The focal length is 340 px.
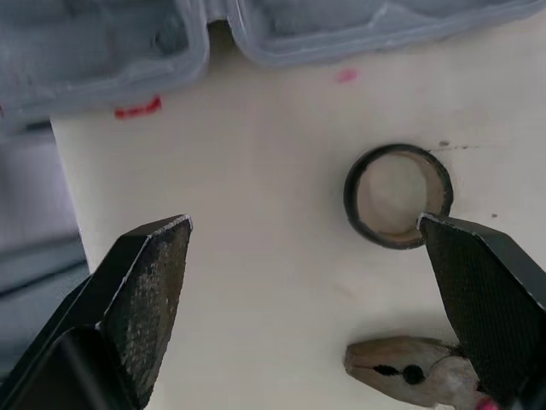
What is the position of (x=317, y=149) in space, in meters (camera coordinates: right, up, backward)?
(0.017, 0.021, -0.132)

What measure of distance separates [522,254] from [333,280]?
76 mm

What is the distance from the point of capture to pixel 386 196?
0.13 meters

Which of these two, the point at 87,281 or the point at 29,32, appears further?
the point at 29,32

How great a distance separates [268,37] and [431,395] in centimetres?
15.0

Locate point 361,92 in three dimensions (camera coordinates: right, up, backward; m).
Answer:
(0.034, 0.043, -0.130)

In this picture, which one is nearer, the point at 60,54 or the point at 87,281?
the point at 87,281

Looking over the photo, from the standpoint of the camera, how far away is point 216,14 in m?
0.11

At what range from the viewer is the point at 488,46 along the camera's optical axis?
0.13 m

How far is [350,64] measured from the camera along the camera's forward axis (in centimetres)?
12.8

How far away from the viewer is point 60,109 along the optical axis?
0.361ft

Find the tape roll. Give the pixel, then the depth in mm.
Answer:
[351, 197], 134 mm

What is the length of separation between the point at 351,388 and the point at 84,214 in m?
0.13

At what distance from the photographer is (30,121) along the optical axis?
0.11 m

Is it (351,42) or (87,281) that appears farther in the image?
(351,42)

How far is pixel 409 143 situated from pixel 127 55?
11.1cm

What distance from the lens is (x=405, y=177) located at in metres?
0.13

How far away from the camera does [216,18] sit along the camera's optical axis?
0.11m
